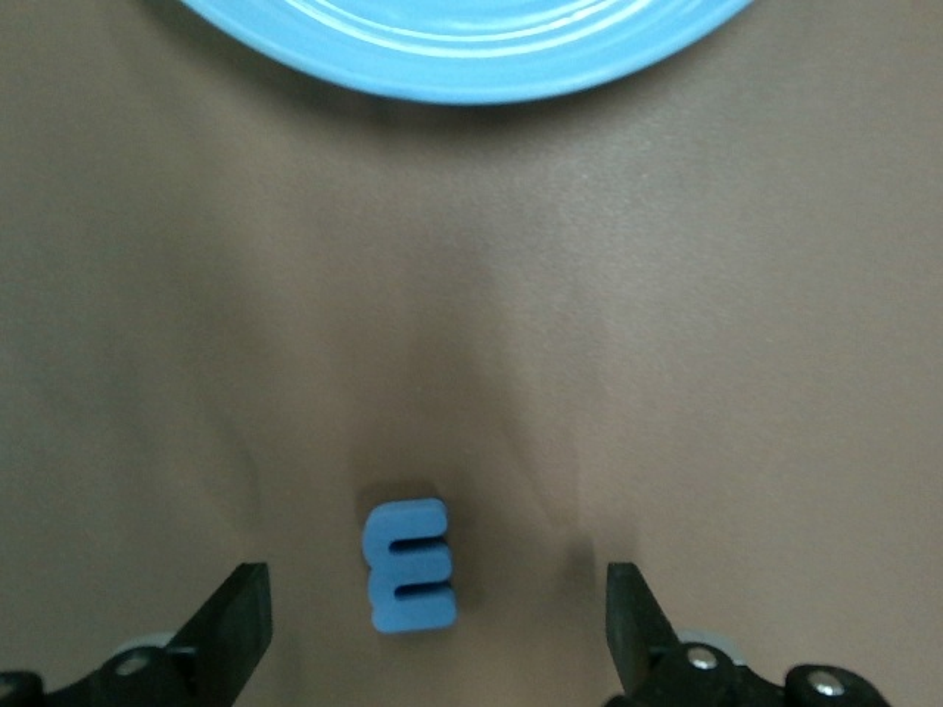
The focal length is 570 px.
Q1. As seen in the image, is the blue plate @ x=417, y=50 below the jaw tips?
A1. No.

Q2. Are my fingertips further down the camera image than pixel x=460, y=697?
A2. No.

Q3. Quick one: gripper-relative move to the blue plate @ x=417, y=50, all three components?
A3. 0.3 centimeters to the left, 13.7 centimeters up and 2.0 centimeters back.

